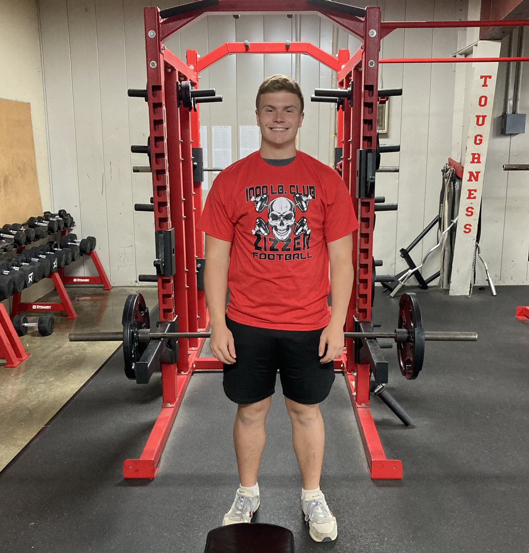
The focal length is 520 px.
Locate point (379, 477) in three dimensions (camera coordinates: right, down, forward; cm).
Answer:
(39, 68, 176)

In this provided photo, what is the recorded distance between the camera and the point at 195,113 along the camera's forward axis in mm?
2820

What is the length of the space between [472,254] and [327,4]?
2.72 metres

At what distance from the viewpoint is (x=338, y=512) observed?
5.25 ft

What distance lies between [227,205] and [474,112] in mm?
2960

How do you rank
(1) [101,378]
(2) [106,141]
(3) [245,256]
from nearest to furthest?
1. (3) [245,256]
2. (1) [101,378]
3. (2) [106,141]

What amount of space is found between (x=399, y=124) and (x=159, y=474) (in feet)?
10.9

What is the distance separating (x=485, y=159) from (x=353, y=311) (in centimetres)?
230

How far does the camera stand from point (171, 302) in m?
2.09

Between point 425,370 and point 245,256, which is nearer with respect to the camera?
point 245,256

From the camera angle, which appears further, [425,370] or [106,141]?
[106,141]

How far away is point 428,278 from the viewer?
4320 mm

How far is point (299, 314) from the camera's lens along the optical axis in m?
1.30

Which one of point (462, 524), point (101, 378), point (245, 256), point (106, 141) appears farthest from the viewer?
point (106, 141)

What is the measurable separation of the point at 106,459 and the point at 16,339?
1261mm

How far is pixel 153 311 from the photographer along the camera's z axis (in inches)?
147

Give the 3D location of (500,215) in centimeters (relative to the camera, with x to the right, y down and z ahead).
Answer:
(193, -50, 419)

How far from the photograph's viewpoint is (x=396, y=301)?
13.0 feet

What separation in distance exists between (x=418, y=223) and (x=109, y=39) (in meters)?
2.87

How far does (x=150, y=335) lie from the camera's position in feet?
5.74

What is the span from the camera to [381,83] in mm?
4020

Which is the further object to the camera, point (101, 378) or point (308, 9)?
point (101, 378)

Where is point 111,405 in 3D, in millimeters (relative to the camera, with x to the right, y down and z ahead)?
(-690, 584, 2347)
